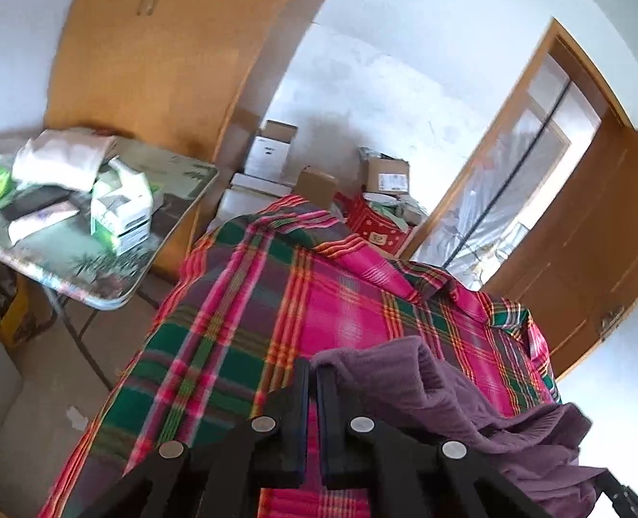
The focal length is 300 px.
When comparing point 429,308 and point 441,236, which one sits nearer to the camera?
point 429,308

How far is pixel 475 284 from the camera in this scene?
6.560 ft

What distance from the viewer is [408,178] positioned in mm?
1240

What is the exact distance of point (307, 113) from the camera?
124.6 centimetres

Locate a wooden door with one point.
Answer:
(606, 237)

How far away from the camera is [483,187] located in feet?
5.274

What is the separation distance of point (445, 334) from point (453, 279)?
104 millimetres

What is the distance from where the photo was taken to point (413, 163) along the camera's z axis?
4.353 ft

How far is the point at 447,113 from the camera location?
1171 millimetres

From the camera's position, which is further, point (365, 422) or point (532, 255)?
point (532, 255)

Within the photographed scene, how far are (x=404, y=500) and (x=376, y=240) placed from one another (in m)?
1.236

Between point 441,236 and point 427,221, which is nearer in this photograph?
point 427,221

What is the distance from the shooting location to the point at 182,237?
97.9 cm

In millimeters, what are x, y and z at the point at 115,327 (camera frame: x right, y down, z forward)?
(-681, 214, 803)

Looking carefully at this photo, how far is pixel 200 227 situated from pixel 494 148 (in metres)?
1.639

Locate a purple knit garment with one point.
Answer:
(460, 397)

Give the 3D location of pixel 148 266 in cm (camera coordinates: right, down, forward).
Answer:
(-28.2, 0.7, 43.6)

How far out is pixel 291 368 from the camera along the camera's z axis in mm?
267

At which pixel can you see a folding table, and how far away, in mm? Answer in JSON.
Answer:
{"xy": [74, 277], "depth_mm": 338}

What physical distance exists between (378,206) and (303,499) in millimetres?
1154
